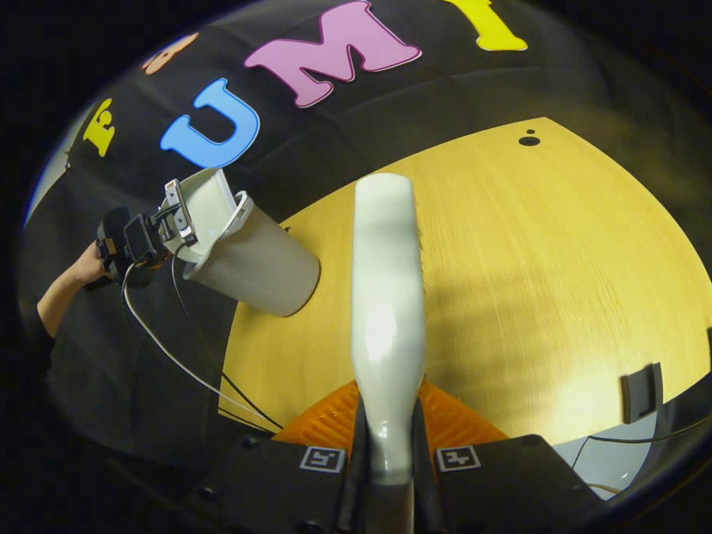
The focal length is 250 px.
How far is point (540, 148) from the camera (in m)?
0.379
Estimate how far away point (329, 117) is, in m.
0.491
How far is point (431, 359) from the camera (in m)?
0.312
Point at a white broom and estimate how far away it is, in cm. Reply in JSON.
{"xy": [386, 312], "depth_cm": 10.4}
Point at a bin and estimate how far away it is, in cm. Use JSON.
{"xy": [260, 263], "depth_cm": 41.9}
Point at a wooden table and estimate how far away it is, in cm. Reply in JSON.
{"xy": [551, 287], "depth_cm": 26.8}
